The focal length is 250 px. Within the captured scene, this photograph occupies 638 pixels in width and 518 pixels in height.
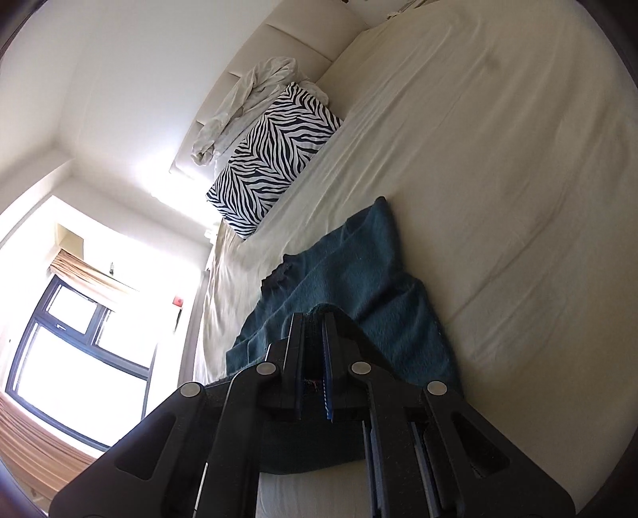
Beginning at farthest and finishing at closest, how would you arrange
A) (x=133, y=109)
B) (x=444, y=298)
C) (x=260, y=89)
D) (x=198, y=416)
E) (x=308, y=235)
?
(x=133, y=109) → (x=260, y=89) → (x=308, y=235) → (x=444, y=298) → (x=198, y=416)

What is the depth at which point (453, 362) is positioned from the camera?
0.596 feet

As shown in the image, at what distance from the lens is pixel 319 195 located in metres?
0.59

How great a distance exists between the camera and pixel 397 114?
0.42 metres

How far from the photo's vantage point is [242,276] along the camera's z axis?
811 millimetres

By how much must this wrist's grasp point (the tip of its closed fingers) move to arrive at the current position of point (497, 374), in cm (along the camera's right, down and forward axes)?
(14.9, 5.8, 1.4)

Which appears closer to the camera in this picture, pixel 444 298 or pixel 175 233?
pixel 444 298

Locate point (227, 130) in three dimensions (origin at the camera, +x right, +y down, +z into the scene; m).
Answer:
(-0.379, -0.568, 0.939)

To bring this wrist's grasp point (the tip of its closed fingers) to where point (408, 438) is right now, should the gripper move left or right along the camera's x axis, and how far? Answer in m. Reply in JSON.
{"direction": "right", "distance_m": 0.023}

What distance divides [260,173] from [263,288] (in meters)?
0.49

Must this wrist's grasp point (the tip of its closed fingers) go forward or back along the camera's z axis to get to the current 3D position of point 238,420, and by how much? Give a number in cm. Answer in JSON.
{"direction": "back", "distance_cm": 7.5}

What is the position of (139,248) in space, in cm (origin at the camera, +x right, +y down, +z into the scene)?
(-182.2, -11.0, 213.4)

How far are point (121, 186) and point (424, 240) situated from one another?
9.278 feet

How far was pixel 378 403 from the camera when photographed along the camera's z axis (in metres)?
0.06

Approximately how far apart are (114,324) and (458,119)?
347.8cm

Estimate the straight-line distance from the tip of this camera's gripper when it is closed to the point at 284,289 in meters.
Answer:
0.39

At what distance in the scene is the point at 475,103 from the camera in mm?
259

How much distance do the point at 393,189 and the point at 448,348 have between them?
255mm

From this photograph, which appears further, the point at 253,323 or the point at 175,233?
the point at 175,233

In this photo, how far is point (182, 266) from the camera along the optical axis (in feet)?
7.86

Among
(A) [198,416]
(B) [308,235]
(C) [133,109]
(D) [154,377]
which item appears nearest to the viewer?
(A) [198,416]

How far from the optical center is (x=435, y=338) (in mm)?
202

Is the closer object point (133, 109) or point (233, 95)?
point (233, 95)

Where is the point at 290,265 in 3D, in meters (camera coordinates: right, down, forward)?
(-0.046, 0.014, 0.517)

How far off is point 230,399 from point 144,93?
2.44 metres

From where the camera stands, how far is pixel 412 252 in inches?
11.15

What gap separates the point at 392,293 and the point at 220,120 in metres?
1.01
